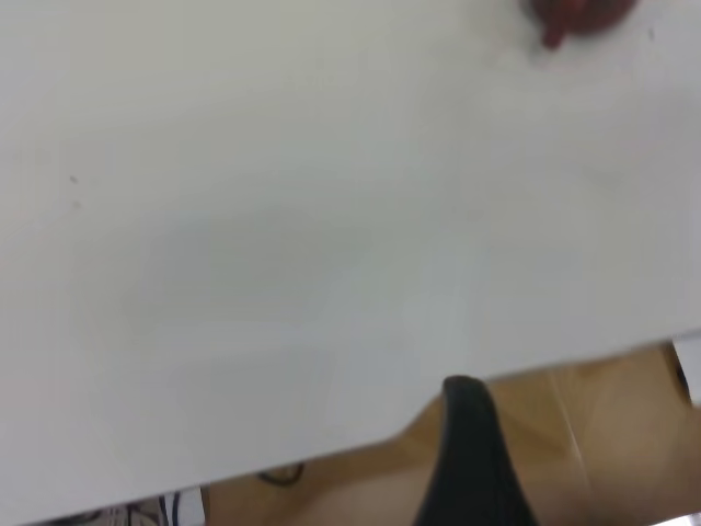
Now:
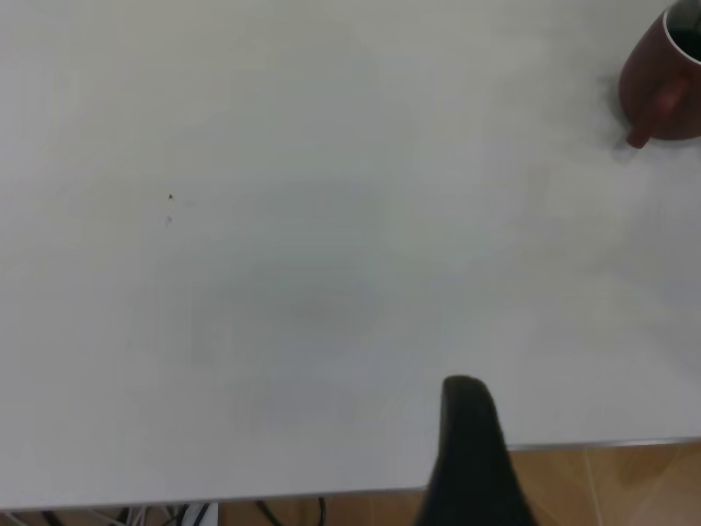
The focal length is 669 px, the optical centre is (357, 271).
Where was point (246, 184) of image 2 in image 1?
[153, 149]
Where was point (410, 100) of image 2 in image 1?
[313, 30]
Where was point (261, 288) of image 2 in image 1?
[189, 258]
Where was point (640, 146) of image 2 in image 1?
[555, 47]
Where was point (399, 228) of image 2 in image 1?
[323, 171]
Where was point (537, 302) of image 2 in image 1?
[474, 226]
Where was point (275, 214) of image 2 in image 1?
[190, 176]
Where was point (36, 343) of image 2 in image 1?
out of view
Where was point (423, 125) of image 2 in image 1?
[331, 56]
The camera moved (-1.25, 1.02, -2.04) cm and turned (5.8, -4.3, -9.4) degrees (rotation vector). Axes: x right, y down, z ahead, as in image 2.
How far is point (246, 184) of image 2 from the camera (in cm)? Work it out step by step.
Same point in image 1: (153, 149)
Lens distortion: small
Without the rotation = (153, 149) rotated by (-5.8, 4.3, 9.4) degrees = (226, 193)
Parallax in x = 226 - 246 = -20 px
Pixels from centre = 226 - 357 = -131 px
Depth = (focal length · move right - pixels from centre · move ahead) / parallax = (669 · (-1.25) - (-131) · (-2.04)) / (-20) = (-836.25 - 267.24) / (-20) = -1103.49 / (-20) = 55.2 cm
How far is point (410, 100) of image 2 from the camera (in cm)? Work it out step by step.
Same point in image 1: (313, 30)
Lens distortion: small
Without the rotation = (313, 30) rotated by (-5.8, 4.3, 9.4) degrees = (397, 104)
Parallax in x = 397 - 410 = -13 px
Pixels from centre = 397 - 357 = 40 px
Depth = (focal length · move right - pixels from centre · move ahead) / parallax = (669 · (-1.25) - 40 · (-2.04)) / (-13) = (-836.25 - (-81.6)) / (-13) = -754.65 / (-13) = 58.0 cm
